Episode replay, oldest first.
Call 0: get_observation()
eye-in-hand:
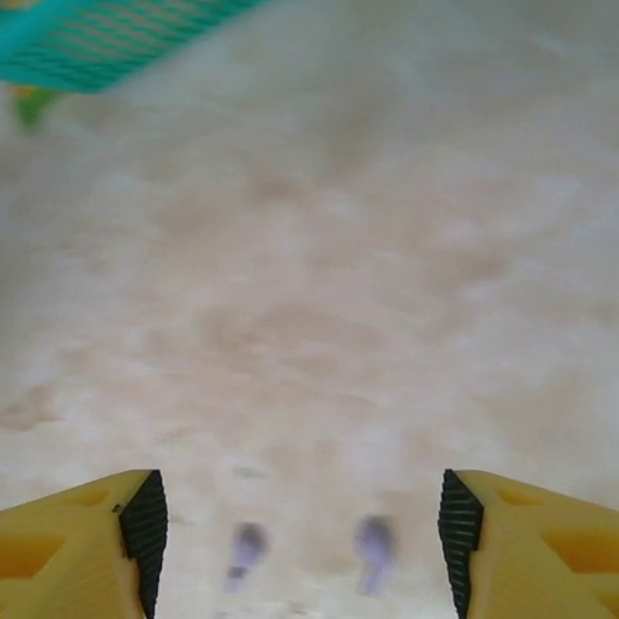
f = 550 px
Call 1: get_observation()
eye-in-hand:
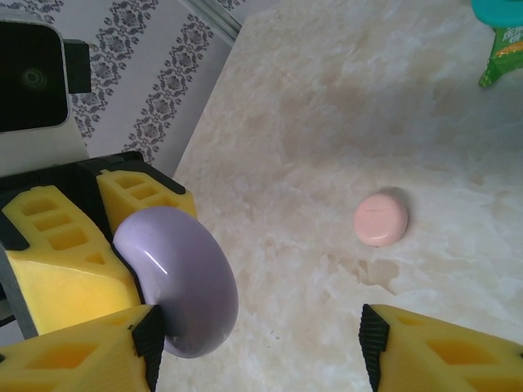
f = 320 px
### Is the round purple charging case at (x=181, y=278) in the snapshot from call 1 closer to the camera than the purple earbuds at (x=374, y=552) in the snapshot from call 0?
Yep

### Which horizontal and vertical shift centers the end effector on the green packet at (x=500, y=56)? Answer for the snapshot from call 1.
Right 19.5 centimetres, up 6.4 centimetres

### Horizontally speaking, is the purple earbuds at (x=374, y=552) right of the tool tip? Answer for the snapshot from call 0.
Yep

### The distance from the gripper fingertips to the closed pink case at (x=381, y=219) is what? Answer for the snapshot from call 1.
21.3 centimetres

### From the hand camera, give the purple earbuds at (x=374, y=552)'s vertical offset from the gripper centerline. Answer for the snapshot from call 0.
Down 15.4 centimetres

